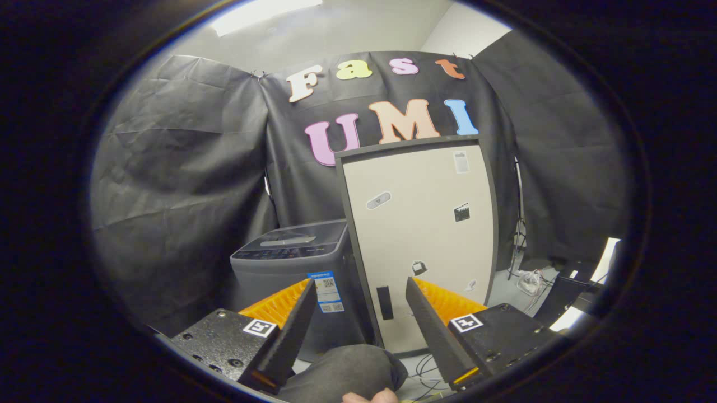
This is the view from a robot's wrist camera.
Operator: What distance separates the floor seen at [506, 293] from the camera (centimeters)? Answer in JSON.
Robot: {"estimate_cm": 38.1}
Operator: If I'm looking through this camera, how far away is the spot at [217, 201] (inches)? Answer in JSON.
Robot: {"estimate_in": 18.1}
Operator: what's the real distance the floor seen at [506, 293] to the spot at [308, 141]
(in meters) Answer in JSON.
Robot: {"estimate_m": 0.895}
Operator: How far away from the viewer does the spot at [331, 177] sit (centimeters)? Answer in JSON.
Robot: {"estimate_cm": 60.4}
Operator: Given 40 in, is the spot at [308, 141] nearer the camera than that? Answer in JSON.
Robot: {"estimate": true}
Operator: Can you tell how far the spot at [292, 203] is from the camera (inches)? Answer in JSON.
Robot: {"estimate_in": 23.3}
